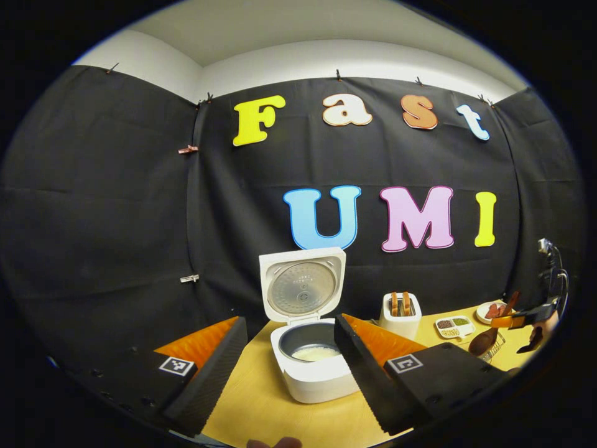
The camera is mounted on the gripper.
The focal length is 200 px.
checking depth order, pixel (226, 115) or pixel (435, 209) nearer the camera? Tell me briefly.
Pixel (435, 209), it seems.
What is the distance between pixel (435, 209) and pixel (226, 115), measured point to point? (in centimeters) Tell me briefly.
Looks like 119.8 centimetres.
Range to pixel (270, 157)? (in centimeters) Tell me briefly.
That's 88.5 centimetres.
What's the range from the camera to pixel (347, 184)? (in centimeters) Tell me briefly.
About 82.9 centimetres.
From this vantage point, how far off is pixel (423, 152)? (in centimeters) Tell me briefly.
Its depth is about 73.4 centimetres.
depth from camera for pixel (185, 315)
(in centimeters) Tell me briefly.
Somewhere near 76.3 centimetres.
